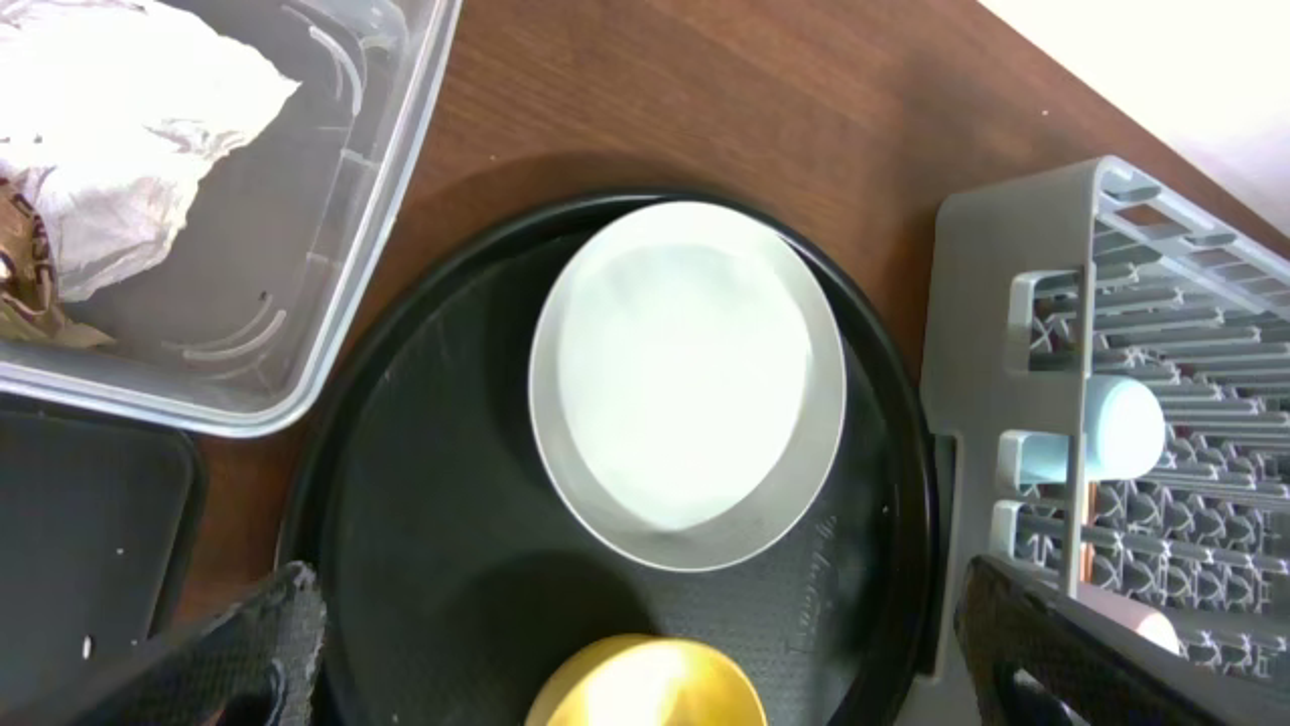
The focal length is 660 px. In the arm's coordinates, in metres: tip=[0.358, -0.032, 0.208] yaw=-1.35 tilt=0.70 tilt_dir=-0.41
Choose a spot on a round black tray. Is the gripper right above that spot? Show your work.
Round black tray: at (472, 583)
Spot straight below the gripper: (425, 478)
Error right in the picture ≈ 0.022 m
Error up in the picture ≈ -0.048 m
Picture right, in the arm's axes = (cos(yaw), sin(yaw)) = (cos(-1.35), sin(-1.35)) = (0.219, -0.976)
Picture up, in the arm's axes = (-sin(yaw), cos(yaw)) = (0.976, 0.219)
Move = error right · picture right + error up · picture up = 0.022 · (0.219, -0.976) + (-0.048) · (0.976, 0.219) = (-0.042, -0.032) m
New position = tip + move = (0.358, -0.032) + (-0.042, -0.032) = (0.316, -0.064) m
Length of the move = √((-0.042)² + (-0.032)²) = 0.053 m
Lined up (within 0.02 m)? 0.053 ≥ 0.02, so no
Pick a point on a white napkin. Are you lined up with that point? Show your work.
White napkin: at (142, 93)
Spot straight below the gripper: (425, 478)
Error right in the picture ≈ -0.106 m
Error up in the picture ≈ 0.136 m
Picture right, in the arm's axes = (cos(yaw), sin(yaw)) = (cos(-1.35), sin(-1.35)) = (0.219, -0.976)
Picture up, in the arm's axes = (-sin(yaw), cos(yaw)) = (0.976, 0.219)
Move = error right · picture right + error up · picture up = -0.106 · (0.219, -0.976) + 0.136 · (0.976, 0.219) = (0.110, 0.133) m
New position = tip + move = (0.358, -0.032) + (0.110, 0.133) = (0.468, 0.101) m
Length of the move = √(0.110² + 0.133²) = 0.173 m
Lined up (within 0.02 m)? 0.173 ≥ 0.02, so no
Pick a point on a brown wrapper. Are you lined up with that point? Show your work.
Brown wrapper: at (33, 319)
Spot straight below the gripper: (425, 478)
Error right in the picture ≈ -0.125 m
Error up in the picture ≈ 0.055 m
Picture right, in the arm's axes = (cos(yaw), sin(yaw)) = (cos(-1.35), sin(-1.35)) = (0.219, -0.976)
Picture up, in the arm's axes = (-sin(yaw), cos(yaw)) = (0.976, 0.219)
Move = error right · picture right + error up · picture up = -0.125 · (0.219, -0.976) + 0.055 · (0.976, 0.219) = (0.026, 0.134) m
New position = tip + move = (0.358, -0.032) + (0.026, 0.134) = (0.384, 0.102) m
Length of the move = √(0.026² + 0.134²) = 0.136 m
Lined up (within 0.02 m)? 0.136 ≥ 0.02, so no
